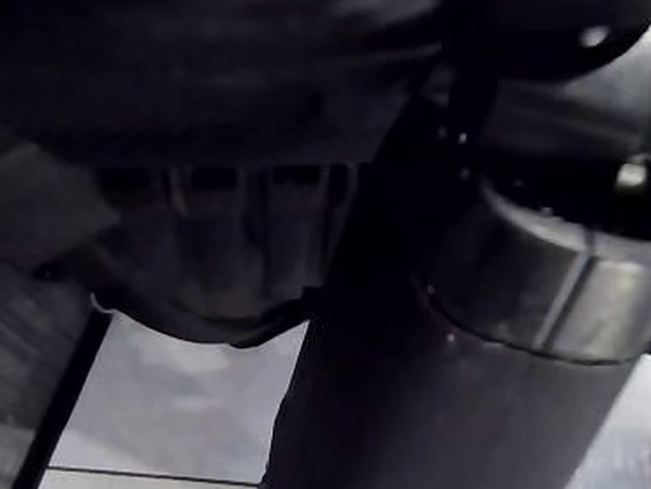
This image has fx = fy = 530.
Compare pixel (173, 90) with pixel (88, 463): which one is closer to the camera?
Pixel (173, 90) is closer to the camera.
What's the range from the camera to pixel (180, 389)?
It's roughly 92.5 centimetres from the lens.
How much distance separates the camera from pixel (646, 90)?
It's about 5.1 centimetres away.
Distance between pixel (646, 90) and pixel (173, 90) please
My estimate is 4.3 centimetres.
